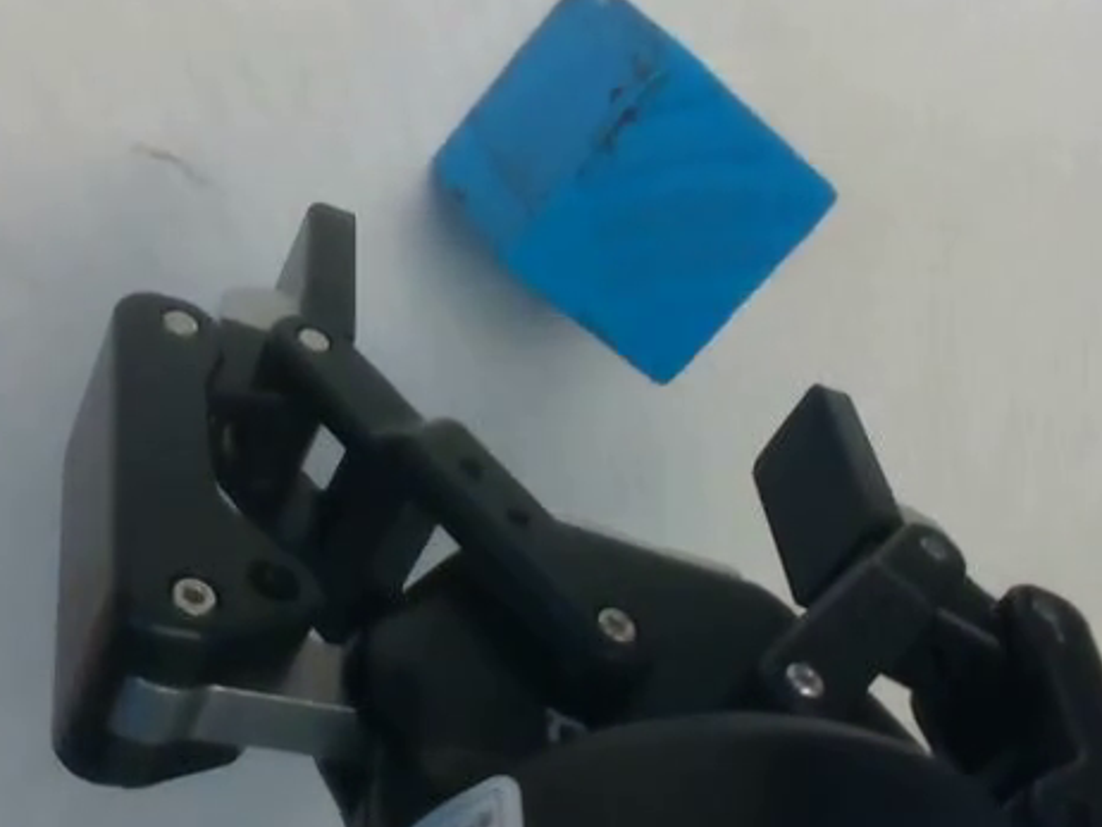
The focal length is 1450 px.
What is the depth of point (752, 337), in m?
0.346
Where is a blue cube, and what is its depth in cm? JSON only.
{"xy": [628, 177], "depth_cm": 25.9}
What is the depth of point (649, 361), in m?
0.281
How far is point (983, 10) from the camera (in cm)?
31.3
